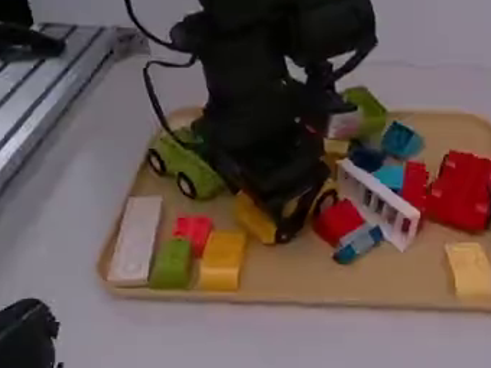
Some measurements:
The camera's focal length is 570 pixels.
Should a gripper that must stay clear of the yellow block located at (471, 269) avoid moving left from the red block located at (340, 221), as seen by the camera? -> No
If you traced a finger across the picture starting from its right side, would it hit the dark wheel located at (185, 185) after the yellow block located at (471, 269)? -> Yes
Reading the scene right to left like a line of text, which comes first, the red block located at (340, 221) or the dark wheel located at (185, 185)? -> The red block
